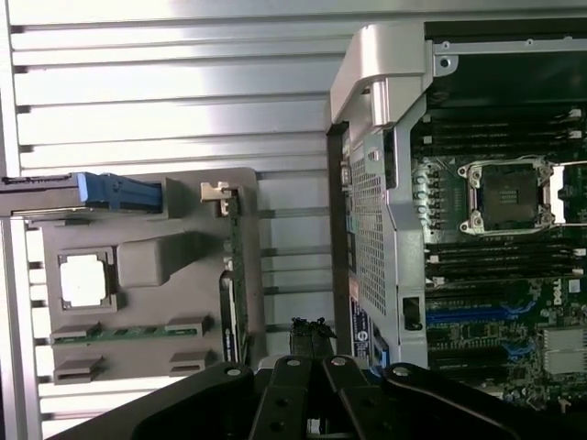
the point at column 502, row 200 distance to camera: 35.9 centimetres.
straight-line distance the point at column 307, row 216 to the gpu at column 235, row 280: 11.5 centimetres.
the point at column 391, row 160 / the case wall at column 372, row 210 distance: 4.4 centimetres.
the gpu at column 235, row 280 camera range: 29.5 centimetres.
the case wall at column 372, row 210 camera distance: 25.7 centimetres.
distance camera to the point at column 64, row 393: 37.4 centimetres.
